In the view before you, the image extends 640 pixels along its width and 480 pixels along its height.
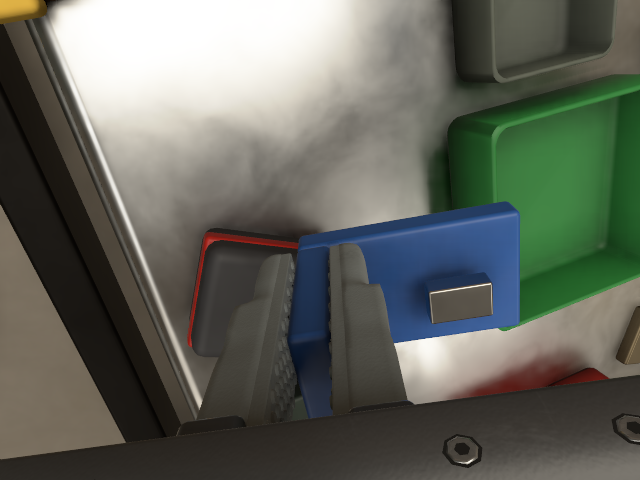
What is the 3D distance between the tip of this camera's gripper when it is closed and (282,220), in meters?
0.137

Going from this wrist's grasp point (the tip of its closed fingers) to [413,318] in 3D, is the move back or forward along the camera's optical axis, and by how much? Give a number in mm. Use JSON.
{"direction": "forward", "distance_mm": 19}

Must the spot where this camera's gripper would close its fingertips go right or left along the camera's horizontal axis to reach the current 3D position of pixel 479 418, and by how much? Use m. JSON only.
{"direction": "right", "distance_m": 0.023}

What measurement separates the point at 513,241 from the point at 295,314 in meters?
0.086

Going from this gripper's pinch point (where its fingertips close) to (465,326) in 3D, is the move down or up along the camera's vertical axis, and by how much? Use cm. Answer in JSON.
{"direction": "down", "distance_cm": 2.2}

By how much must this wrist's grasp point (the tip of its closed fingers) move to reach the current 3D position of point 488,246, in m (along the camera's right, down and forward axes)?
(0.062, -0.010, 0.005)

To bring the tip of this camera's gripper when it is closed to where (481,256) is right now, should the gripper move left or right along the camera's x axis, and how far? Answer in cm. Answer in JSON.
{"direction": "right", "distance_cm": 6.0}

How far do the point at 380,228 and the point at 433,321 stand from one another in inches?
1.50

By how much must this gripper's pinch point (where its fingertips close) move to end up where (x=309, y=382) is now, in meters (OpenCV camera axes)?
(-0.001, 0.026, -0.035)

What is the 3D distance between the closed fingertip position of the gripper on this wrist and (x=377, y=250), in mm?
25

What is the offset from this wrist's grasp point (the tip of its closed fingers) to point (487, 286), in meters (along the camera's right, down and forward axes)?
(0.058, 0.004, -0.004)

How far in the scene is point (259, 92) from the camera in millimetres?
254

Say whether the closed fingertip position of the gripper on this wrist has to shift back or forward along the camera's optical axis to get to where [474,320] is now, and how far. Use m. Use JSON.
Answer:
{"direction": "forward", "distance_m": 0.019}

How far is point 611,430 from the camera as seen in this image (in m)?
0.053

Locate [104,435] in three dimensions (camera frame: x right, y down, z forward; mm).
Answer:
(-617, 560, 1251)

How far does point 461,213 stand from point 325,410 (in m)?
0.084

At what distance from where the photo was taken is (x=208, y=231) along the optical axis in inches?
10.34

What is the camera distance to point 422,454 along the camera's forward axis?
0.055 metres

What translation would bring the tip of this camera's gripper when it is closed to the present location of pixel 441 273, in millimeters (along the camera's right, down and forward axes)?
(47, 1, 10)

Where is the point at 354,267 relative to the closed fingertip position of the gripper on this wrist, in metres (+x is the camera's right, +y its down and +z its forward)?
(0.012, -0.004, -0.022)
